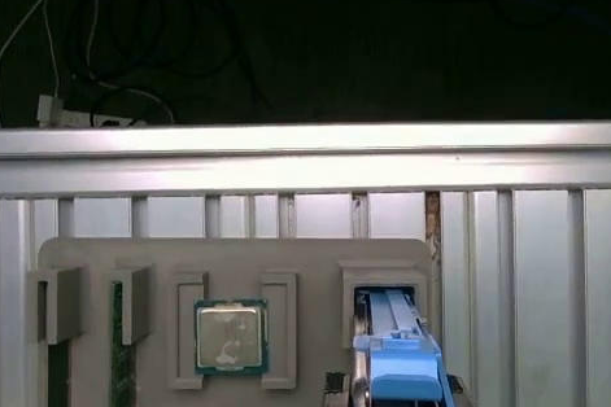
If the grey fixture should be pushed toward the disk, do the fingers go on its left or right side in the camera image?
Left.

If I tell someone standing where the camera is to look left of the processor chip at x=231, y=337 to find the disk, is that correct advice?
No.

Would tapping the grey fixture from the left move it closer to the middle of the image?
Yes.

